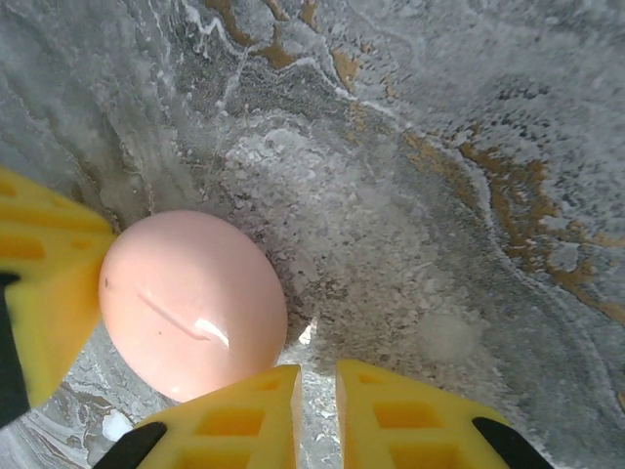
**Question:** I wonder if the spot at (x=99, y=127) is further away from the camera than the spot at (x=503, y=170). Reply YES or NO.
**Answer:** YES.

**Question:** What's the 3D distance the spot at (x=99, y=127) to the spot at (x=229, y=168)? Reply in plain English.
**Answer:** Straight-line distance, the spot at (x=99, y=127) to the spot at (x=229, y=168): 4.3 cm.

**Question:** What distance is the spot at (x=131, y=223) from the camera at? Answer in a sentence.
**Answer:** In camera coordinates, the spot at (x=131, y=223) has a depth of 11.0 cm.

**Question:** How far is it from the spot at (x=501, y=199) over to the spot at (x=131, y=223)? Answer in a sentence.
**Answer:** Going straight from the spot at (x=501, y=199) to the spot at (x=131, y=223) covers 9.6 cm.

**Question:** Say whether the spot at (x=17, y=314) is located less than 20 cm from the camera that shot this. Reply YES or NO.
**Answer:** YES.

**Question:** How far does the camera sit from the spot at (x=501, y=199)? Answer in a sentence.
**Answer:** The spot at (x=501, y=199) has a depth from the camera of 7.2 cm.

